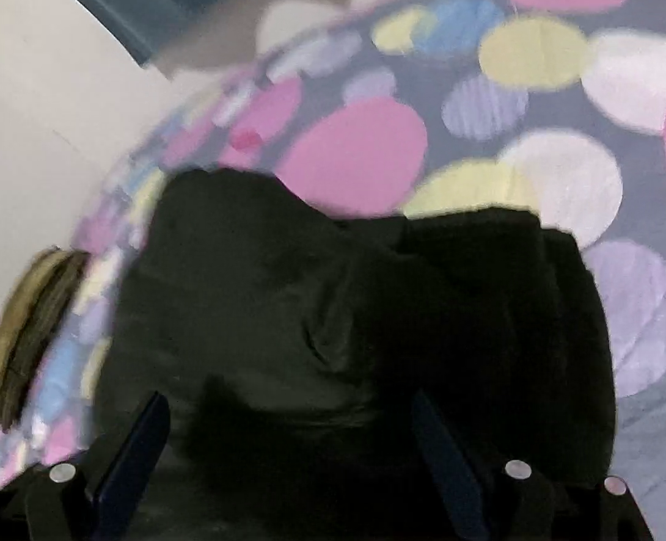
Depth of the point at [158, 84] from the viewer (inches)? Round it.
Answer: around 28 inches
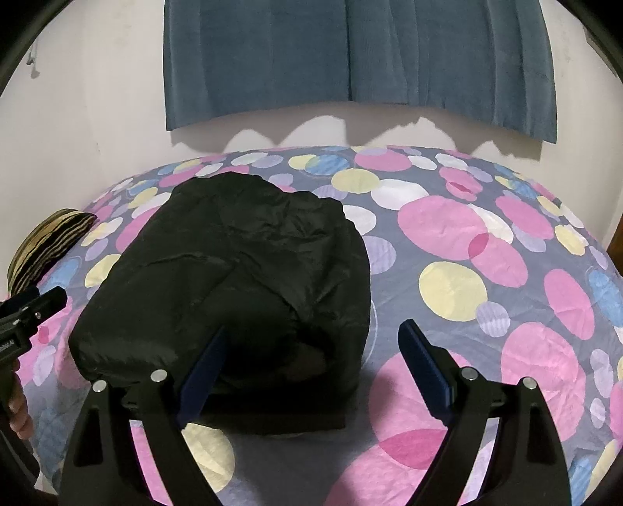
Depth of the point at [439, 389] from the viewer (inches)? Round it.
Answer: around 3 inches
